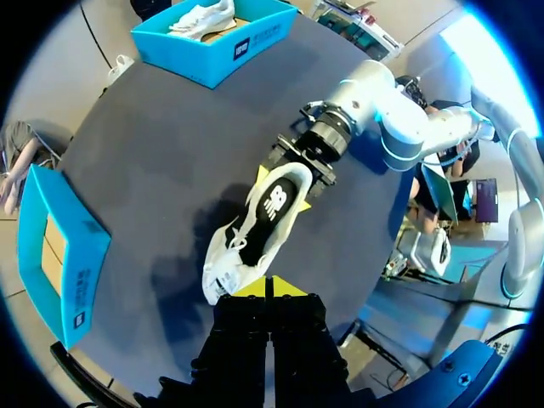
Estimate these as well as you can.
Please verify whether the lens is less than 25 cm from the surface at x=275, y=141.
No
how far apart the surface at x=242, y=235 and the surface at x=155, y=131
30.2 cm
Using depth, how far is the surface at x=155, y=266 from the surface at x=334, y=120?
43.0 cm
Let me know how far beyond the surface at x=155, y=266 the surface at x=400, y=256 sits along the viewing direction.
65.0 cm
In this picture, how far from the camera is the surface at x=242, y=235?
26.1 cm
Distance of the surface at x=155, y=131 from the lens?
31.0 cm
